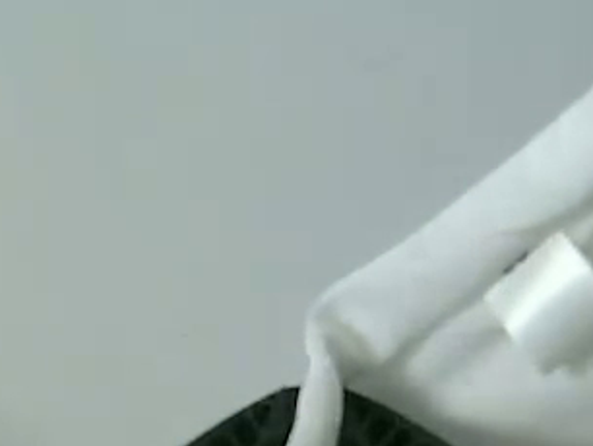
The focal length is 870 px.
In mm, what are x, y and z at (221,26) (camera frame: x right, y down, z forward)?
(-39, -105, 477)

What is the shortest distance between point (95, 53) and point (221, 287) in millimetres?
156

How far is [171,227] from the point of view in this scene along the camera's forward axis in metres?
0.529

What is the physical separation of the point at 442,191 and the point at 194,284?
0.534 feet

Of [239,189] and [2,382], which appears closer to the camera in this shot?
[239,189]

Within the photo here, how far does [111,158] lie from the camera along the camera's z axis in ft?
1.674

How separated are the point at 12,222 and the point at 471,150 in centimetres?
27.1

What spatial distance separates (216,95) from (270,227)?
0.087m

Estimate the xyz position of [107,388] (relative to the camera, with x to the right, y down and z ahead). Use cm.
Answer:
(-12.3, 10.8, 57.9)

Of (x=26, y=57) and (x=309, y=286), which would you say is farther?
(x=309, y=286)

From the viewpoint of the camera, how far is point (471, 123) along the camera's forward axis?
1.622 ft

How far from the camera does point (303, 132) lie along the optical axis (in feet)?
1.661

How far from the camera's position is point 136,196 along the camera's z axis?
0.520 m

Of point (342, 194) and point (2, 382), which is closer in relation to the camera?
point (342, 194)

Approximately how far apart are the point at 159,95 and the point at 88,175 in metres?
0.065

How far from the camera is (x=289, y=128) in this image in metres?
0.505

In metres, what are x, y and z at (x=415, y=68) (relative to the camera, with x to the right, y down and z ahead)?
(0.066, -0.085, 0.482)

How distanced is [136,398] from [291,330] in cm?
11.4

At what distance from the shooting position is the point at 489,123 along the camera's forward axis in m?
0.493

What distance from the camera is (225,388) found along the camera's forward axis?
578 mm

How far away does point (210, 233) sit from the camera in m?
0.531
